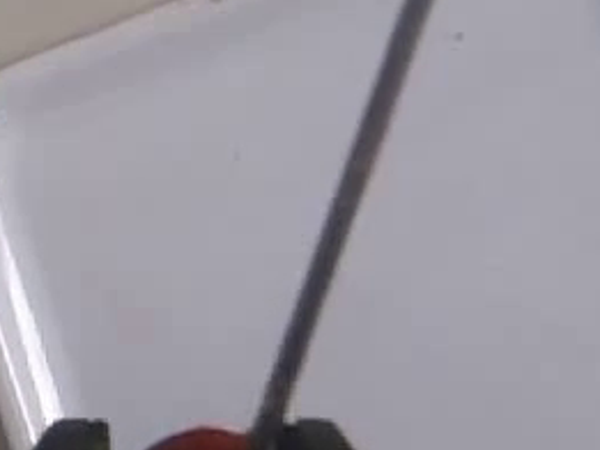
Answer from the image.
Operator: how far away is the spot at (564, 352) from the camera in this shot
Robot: Estimated at 27.4 cm.
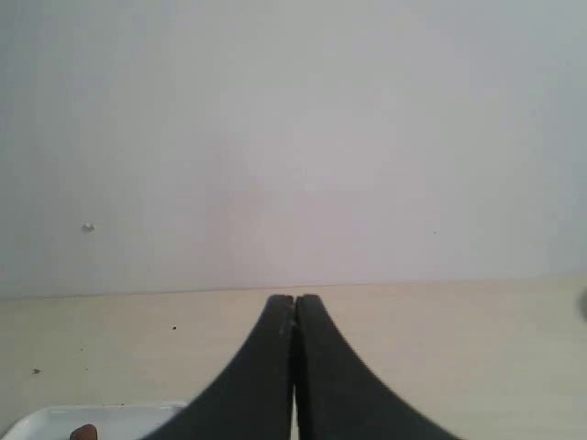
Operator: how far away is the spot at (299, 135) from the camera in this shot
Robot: Estimated at 65.2 cm.
